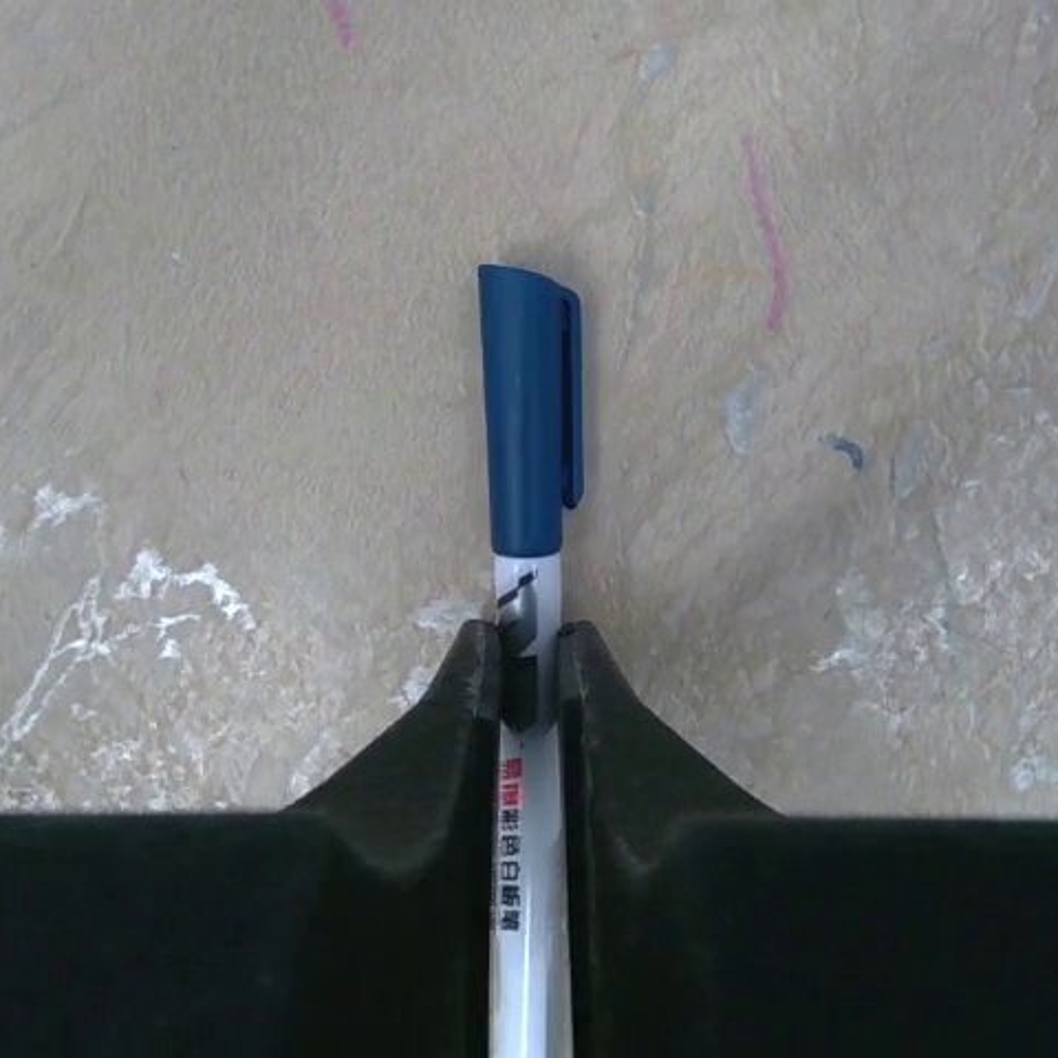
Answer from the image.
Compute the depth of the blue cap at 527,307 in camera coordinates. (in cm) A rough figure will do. 13
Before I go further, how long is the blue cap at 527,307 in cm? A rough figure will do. 4
